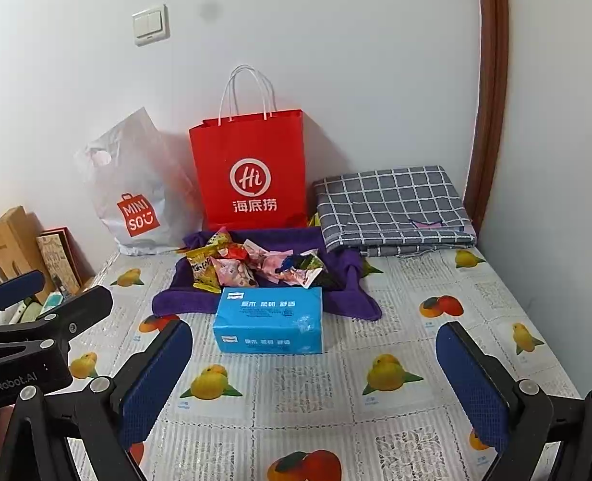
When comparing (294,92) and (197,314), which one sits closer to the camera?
(197,314)

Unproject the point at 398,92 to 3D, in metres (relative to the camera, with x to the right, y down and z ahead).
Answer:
(0.235, -0.347, 0.599)

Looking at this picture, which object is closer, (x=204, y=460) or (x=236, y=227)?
(x=204, y=460)

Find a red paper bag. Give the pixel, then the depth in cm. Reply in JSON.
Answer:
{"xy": [251, 171], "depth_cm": 59.1}

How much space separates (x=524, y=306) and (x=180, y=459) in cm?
76.3

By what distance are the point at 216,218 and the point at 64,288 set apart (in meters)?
0.621

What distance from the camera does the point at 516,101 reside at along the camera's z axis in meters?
0.492

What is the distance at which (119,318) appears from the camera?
482 millimetres

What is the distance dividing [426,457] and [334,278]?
0.321 m

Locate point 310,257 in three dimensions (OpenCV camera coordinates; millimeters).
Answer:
(27, 30, 544)

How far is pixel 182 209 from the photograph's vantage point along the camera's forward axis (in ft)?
2.063

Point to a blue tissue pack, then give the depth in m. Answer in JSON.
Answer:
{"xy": [270, 320], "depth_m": 0.398}

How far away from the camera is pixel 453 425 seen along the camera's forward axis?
28.0 centimetres

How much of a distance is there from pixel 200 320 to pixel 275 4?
649mm

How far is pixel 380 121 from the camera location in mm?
641

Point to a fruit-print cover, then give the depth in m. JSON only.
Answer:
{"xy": [309, 416], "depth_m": 0.324}

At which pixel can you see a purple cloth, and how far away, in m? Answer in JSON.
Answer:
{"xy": [174, 298], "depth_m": 0.487}

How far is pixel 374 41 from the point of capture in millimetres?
530

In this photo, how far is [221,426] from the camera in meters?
0.315

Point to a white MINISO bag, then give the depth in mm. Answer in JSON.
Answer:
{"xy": [135, 195], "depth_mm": 569}

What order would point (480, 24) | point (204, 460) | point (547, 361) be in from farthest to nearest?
point (480, 24) > point (547, 361) > point (204, 460)

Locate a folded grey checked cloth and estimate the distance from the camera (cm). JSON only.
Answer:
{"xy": [392, 210], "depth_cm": 64.4}

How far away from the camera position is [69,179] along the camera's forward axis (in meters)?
0.685
